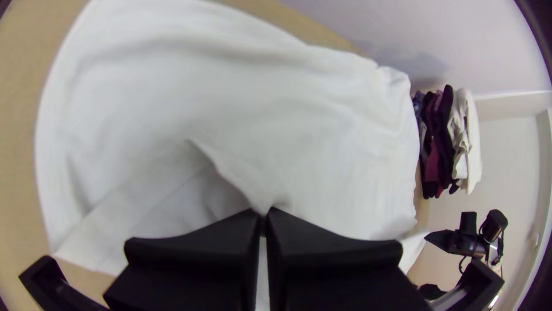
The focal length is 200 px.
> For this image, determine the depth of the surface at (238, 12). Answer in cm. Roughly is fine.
Roughly 16 cm
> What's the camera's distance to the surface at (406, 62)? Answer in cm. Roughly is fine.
Roughly 40 cm
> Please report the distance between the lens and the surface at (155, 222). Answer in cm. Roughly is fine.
Roughly 12 cm
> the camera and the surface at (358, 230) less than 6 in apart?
No
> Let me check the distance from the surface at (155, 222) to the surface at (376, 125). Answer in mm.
Roughly 322 mm
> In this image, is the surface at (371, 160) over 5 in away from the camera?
Yes
